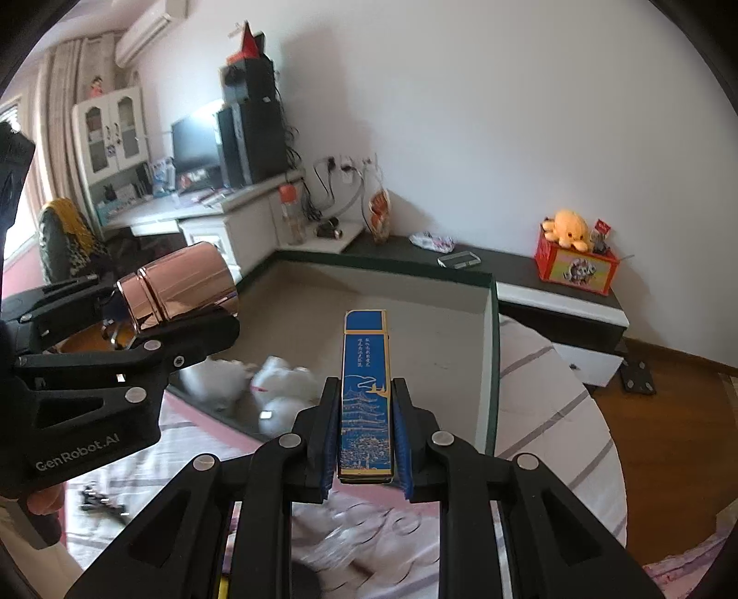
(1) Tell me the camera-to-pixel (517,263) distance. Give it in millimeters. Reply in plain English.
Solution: The camera is 1013 mm from pixel (517,263).
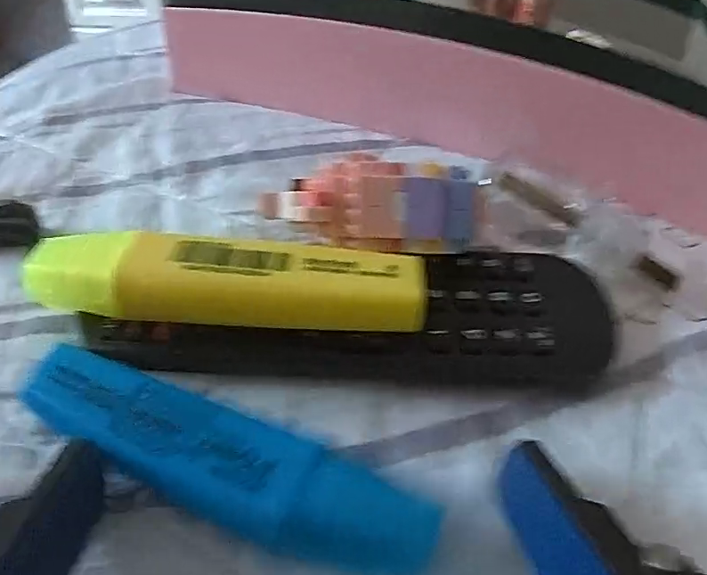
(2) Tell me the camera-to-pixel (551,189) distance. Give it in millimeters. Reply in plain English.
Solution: The camera is 198 mm from pixel (551,189).
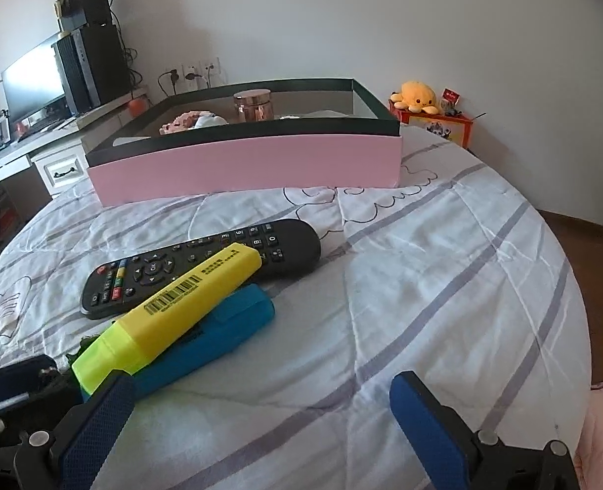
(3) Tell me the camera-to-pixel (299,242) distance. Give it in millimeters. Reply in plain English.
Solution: The camera is 173 mm from pixel (299,242).
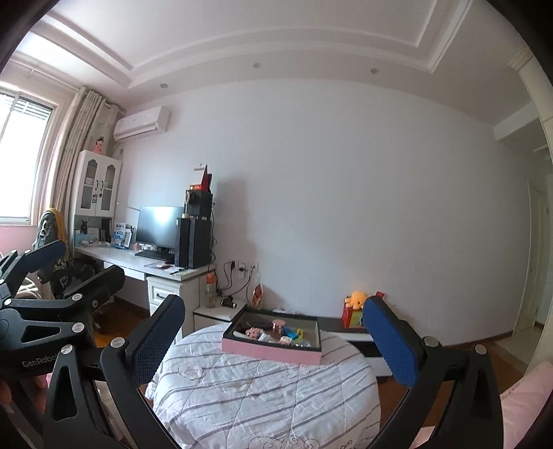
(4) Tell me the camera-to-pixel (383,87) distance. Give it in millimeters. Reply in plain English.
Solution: The camera is 1503 mm from pixel (383,87).
